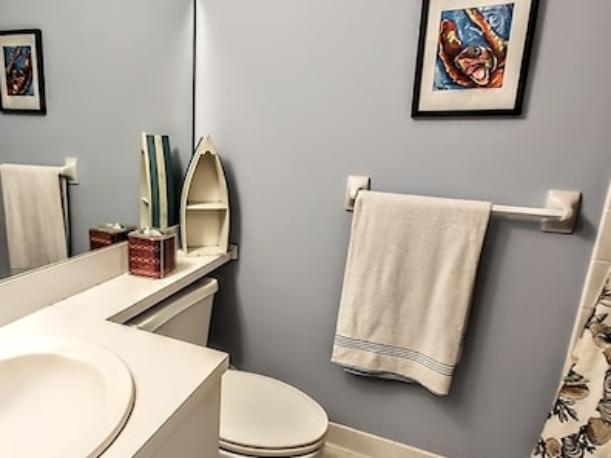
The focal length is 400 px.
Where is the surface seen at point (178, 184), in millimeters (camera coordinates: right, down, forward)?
(-506, -175, 1511)

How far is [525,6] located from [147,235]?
4.09 ft

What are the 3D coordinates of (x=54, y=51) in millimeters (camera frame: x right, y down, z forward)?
(-640, -452, 932)

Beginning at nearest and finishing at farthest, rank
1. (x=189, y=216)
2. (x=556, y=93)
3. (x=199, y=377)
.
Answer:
(x=199, y=377) → (x=556, y=93) → (x=189, y=216)

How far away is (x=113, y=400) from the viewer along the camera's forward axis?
597 mm

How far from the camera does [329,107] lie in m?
1.38

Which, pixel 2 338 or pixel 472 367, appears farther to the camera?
pixel 472 367

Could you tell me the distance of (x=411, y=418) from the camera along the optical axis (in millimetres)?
1551

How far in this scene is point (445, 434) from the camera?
1530mm

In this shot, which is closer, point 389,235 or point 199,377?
point 199,377

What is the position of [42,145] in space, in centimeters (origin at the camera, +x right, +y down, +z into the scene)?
(-66, -21, 92)

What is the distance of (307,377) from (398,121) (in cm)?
101

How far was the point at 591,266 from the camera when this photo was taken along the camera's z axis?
1.31 m

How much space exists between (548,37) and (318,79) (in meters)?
0.63

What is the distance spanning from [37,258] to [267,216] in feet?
2.65

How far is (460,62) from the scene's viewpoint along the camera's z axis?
1.27m

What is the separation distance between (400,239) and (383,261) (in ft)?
0.29

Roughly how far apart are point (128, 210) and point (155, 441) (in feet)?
2.90

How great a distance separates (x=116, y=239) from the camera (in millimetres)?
1186

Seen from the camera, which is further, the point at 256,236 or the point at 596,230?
the point at 256,236

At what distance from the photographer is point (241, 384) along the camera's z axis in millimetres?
1305

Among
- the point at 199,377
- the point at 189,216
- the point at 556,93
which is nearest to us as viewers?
the point at 199,377

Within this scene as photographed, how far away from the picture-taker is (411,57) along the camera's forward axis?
131 centimetres
